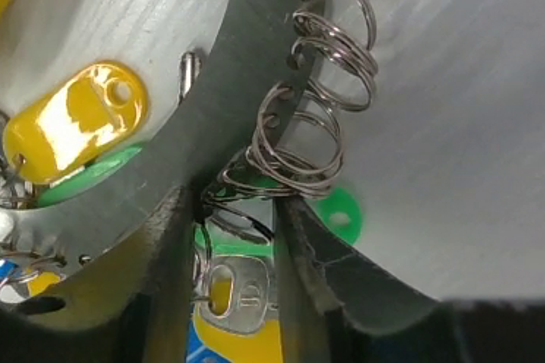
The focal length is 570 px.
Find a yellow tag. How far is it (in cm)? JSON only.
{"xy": [97, 107], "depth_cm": 15.6}
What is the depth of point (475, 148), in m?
0.135
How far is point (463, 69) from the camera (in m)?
0.129
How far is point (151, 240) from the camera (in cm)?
10.2
